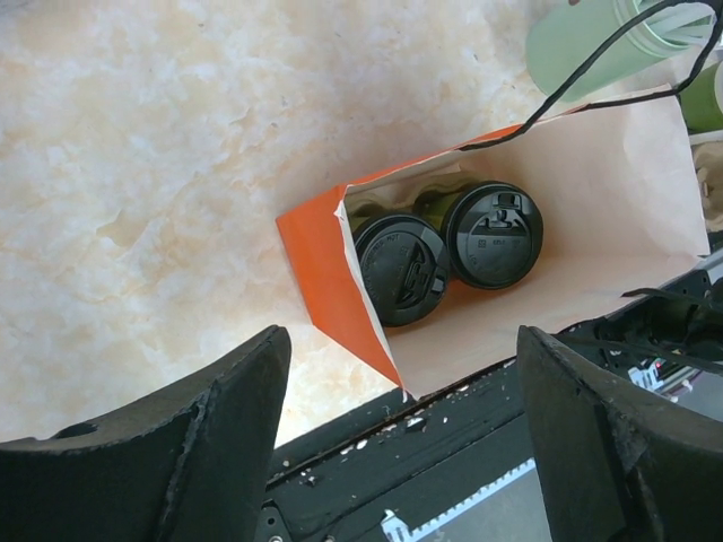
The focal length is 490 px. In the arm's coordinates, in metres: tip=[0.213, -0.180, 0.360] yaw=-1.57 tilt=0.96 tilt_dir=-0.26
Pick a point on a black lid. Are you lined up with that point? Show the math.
Black lid: pixel (399, 245)
Where the gripper would land if it went straight down: (281, 305)
Error right in the image ~ 0.070 m
Error up in the image ~ 0.047 m
Image right, in the arm's axes = (cos(yaw), sin(yaw)) = (cos(-1.57), sin(-1.57)) = (0.001, -1.000)
Image up, in the arm's axes = (-sin(yaw), cos(yaw)) = (1.000, 0.001)
Move = error right * image right + error up * image up = 0.070 * (0.001, -1.000) + 0.047 * (1.000, 0.001) = (0.047, -0.070) m
Goal = tip + move = (0.213, -0.180) + (0.047, -0.070) = (0.260, -0.250) m
Distance to move = sqrt(0.047**2 + (-0.070)**2) = 0.084 m
Lined up (within 0.02 m)? 0.084 >= 0.02, so no
